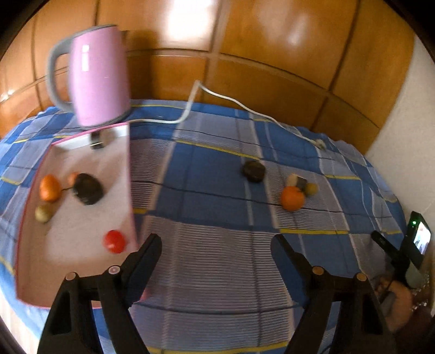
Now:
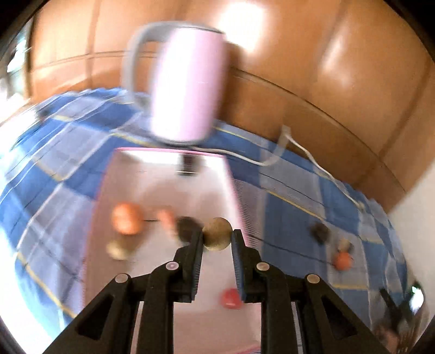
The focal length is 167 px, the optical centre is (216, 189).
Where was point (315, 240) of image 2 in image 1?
[247, 180]
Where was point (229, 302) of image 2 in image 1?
[109, 244]
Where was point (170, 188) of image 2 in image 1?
[85, 161]
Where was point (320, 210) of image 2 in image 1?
[255, 150]
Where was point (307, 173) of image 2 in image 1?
[239, 120]
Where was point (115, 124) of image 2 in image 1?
[57, 130]
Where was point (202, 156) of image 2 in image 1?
[109, 129]
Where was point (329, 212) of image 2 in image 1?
[270, 152]
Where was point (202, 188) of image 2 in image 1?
[110, 153]
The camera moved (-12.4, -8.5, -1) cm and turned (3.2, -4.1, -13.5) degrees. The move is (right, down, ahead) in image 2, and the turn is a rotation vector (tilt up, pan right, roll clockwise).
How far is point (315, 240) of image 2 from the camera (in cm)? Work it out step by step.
Match in image 1: (247, 180)
Lens distortion: too large to triangulate
Depth by eye ≈ 27.7 cm
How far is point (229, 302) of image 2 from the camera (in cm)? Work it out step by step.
Match in image 1: (109, 244)
Lens distortion: too large to triangulate
Depth by eye ≈ 15.0 cm
